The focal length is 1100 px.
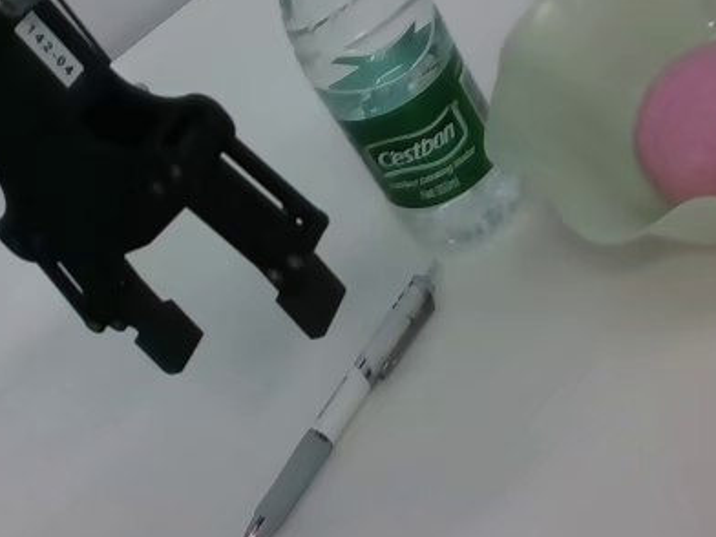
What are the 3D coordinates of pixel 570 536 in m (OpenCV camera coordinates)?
(0.068, 0.086, 0.369)

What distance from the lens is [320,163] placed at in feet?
1.953

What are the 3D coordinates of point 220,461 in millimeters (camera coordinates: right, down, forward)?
(-59, 82, 473)

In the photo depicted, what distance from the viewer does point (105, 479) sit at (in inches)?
19.78

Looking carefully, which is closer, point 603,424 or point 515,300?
point 603,424

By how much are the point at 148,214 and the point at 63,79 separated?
51 millimetres

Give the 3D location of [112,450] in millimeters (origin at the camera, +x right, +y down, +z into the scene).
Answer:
(-114, 85, 513)

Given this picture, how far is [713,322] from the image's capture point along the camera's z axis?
1.313ft

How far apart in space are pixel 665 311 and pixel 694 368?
2.9 cm

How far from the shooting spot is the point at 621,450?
383 mm

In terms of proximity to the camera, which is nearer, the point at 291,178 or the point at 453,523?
the point at 453,523

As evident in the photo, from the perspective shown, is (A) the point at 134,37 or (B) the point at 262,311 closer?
(B) the point at 262,311

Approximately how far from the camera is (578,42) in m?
0.485

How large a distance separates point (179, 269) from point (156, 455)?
4.98 inches

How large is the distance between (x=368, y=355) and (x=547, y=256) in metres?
0.084

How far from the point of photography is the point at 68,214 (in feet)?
1.163

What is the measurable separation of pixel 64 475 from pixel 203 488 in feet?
0.295

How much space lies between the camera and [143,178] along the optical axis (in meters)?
0.349

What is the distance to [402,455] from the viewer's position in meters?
0.427

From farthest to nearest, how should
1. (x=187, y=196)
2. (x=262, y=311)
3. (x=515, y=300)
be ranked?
(x=262, y=311)
(x=515, y=300)
(x=187, y=196)

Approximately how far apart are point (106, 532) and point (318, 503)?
0.351ft

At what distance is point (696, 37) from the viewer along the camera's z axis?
0.492 m

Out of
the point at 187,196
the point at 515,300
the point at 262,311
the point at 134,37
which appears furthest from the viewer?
the point at 134,37
